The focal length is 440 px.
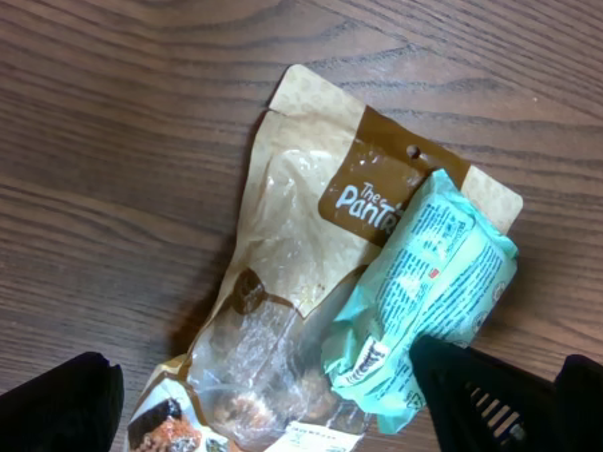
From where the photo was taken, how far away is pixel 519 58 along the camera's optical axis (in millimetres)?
224

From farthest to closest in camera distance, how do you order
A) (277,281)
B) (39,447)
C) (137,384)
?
(137,384) → (277,281) → (39,447)

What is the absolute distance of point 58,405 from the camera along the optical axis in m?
0.078

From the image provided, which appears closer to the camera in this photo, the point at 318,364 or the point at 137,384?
the point at 318,364

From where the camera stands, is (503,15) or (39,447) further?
(503,15)

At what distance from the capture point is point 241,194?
0.228 metres

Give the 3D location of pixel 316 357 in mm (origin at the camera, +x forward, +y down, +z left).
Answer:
(221, 67, -8)

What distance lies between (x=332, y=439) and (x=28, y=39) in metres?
0.249

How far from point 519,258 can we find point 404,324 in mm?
101

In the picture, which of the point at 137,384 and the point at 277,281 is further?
the point at 137,384

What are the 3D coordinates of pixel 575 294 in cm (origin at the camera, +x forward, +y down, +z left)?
(26.9, 4.4, -17.6)

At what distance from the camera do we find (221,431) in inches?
8.84

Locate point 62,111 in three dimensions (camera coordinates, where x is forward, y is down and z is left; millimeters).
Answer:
(209, -54, 113)

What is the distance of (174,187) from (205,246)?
0.035 m

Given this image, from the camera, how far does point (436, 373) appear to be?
0.700ft

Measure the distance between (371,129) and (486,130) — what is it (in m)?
0.067

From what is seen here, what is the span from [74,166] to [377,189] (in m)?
0.149

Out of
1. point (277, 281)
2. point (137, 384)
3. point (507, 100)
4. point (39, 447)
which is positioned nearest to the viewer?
point (39, 447)

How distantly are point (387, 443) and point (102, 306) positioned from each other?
0.198 metres

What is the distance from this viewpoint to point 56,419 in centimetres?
7.8

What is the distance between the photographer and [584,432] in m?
0.080

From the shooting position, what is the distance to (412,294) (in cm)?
20.7

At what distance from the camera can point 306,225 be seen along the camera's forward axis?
8.30 inches
